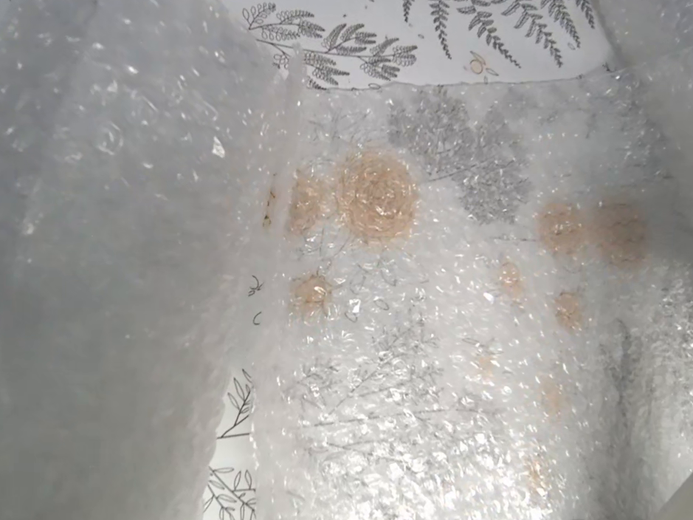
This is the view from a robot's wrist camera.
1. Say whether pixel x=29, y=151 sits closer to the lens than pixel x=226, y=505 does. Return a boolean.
True
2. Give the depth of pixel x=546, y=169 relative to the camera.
27.3cm.
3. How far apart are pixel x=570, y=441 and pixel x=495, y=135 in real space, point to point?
14.7cm.
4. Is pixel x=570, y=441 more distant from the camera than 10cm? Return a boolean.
True
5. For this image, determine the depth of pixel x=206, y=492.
18.5cm.
